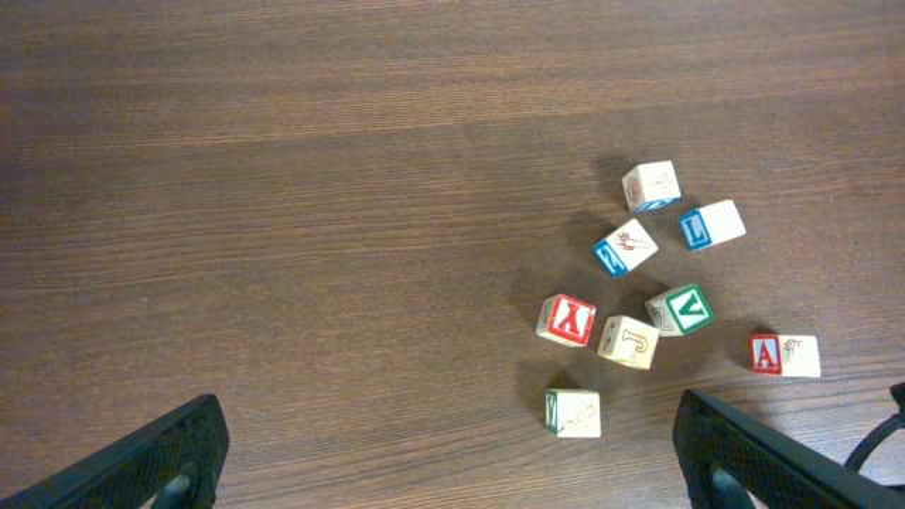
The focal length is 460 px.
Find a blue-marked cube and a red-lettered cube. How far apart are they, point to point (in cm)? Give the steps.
Blue-marked cube: pixel (627, 248), depth: about 34.7 cm
Red-lettered cube: pixel (567, 313), depth: about 33.1 cm
Offset in the image plane: about 6.8 cm
Depth offset = 34.7 - 33.1 = 1.6 cm
Distance = sqrt(offset in the image plane^2 + depth offset^2) = sqrt(6.8^2 + 1.6^2) = 7.0 cm
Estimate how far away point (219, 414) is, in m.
0.094
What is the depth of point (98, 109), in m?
0.370
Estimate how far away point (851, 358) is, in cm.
37.5
